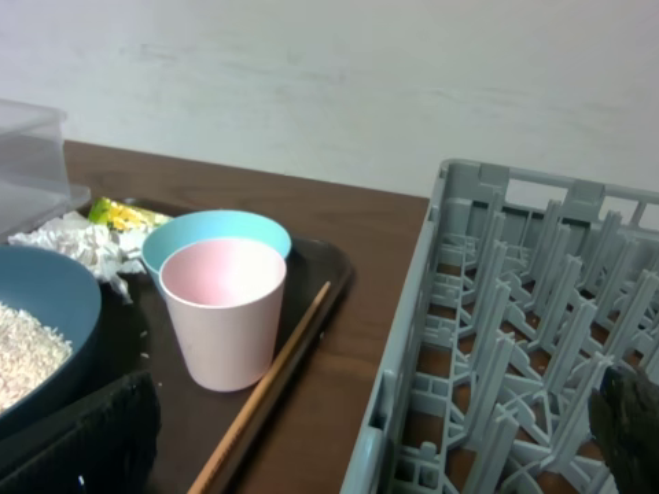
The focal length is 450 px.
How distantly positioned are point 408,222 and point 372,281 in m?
0.14

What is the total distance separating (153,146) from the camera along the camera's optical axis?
2.256 ft

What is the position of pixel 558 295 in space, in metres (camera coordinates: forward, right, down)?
(0.323, 0.173, 0.037)

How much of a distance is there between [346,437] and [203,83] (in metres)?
0.52

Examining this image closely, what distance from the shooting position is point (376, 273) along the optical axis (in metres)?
0.44

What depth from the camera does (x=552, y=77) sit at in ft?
1.64

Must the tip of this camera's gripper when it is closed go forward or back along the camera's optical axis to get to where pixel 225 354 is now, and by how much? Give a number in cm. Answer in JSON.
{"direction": "forward", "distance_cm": 18.1}

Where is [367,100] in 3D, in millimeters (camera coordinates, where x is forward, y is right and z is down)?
(571, 50, -189)

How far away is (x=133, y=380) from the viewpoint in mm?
94

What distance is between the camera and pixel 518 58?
1.647 ft

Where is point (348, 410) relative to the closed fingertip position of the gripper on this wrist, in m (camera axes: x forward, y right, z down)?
(0.199, 0.005, 0.073)

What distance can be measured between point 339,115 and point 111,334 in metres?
0.38

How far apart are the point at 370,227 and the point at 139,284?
0.828ft

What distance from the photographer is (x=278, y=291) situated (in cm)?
27.0

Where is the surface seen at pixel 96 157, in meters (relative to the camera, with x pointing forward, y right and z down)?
(0.666, -0.332, -0.129)

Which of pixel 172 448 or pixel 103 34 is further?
pixel 103 34

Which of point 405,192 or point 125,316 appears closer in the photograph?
point 125,316

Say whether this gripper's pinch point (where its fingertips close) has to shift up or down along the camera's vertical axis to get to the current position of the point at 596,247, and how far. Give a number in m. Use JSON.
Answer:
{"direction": "up", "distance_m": 0.034}

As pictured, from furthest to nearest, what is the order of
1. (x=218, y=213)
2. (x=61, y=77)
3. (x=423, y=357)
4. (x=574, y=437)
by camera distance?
(x=61, y=77) → (x=218, y=213) → (x=423, y=357) → (x=574, y=437)

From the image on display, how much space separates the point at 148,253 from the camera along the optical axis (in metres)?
0.36

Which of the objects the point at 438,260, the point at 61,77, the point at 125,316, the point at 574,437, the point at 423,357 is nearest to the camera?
the point at 574,437

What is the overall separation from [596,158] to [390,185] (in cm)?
26.5

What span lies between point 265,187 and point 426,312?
1.079 ft

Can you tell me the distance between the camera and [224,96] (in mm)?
620

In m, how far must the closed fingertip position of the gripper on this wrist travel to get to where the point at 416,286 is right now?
0.17

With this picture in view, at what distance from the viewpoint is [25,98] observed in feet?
2.32

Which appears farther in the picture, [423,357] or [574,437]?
[423,357]
